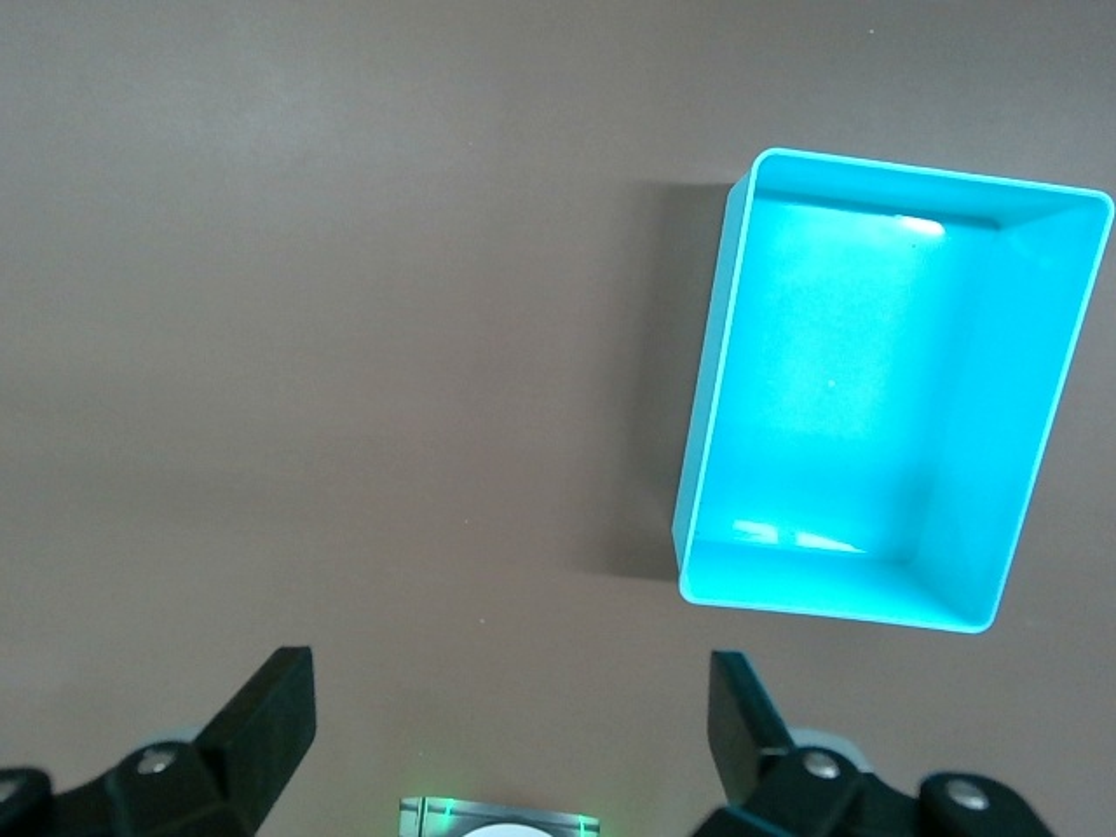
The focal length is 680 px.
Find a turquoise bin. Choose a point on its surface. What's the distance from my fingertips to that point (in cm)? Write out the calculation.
Where the fingertips would meet: pixel (517, 666), depth ~ 16.4 cm
Turquoise bin: pixel (897, 309), depth ~ 54.6 cm
Ahead = object depth - fingertip depth = 54.6 - 16.4 = 38.2 cm
Right of the fingertips ~ 28.3 cm
Down from the fingertips ~ -15.1 cm
Straight-line distance = sqrt(ahead**2 + right**2 + down**2) = sqrt(38.2**2 + 28.3**2 + (-15.1)**2) = 49.9 cm
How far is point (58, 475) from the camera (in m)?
0.58
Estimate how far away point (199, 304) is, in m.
0.55
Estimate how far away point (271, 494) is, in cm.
58.5
